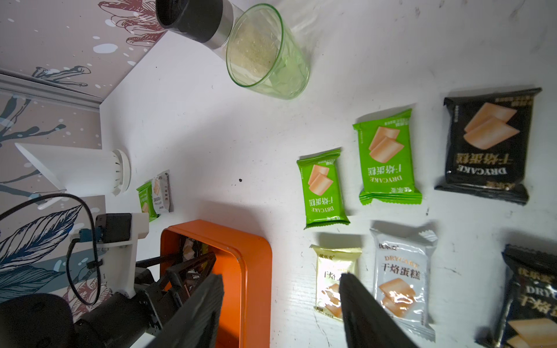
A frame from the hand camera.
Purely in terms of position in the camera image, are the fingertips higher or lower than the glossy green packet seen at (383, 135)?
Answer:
Lower
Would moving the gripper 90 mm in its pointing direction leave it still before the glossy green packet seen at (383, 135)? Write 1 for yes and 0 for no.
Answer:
1
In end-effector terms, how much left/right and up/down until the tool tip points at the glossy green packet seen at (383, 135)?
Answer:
Right 100 mm, then up 33 mm
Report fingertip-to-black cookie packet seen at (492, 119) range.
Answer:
192 mm
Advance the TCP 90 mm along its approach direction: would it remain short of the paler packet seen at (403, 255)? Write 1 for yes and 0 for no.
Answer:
0
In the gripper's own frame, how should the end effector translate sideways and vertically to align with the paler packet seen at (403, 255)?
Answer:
Right 114 mm, then down 56 mm
